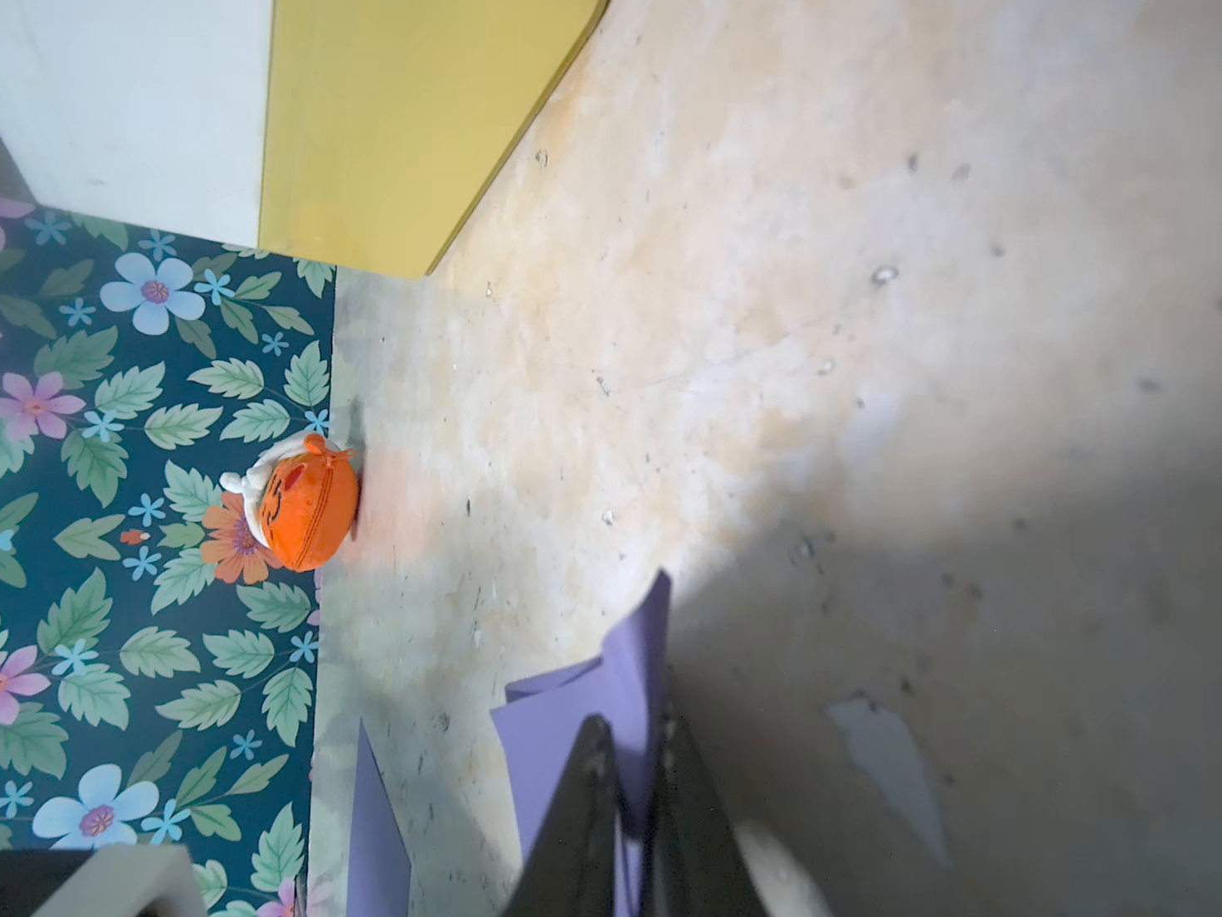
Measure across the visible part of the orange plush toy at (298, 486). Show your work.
Actual span ≈ 9.3 cm
Edge pixels: (273, 446), (337, 547)
Span in pixels = √((337 - 273)² + (547 - 446)²) = 120 px
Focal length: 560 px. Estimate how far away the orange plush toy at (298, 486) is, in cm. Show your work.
Distance from the camera = focal length × actual span / span in pixels = 560 × 9.3 / 120 = 43.4 cm
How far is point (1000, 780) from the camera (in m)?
0.07
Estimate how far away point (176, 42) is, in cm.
15.1
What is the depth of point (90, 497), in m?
0.60
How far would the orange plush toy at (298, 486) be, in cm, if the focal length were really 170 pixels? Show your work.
Distance from the camera = focal length × actual span / span in pixels = 170 × 9.3 / 120 = 13.2 cm
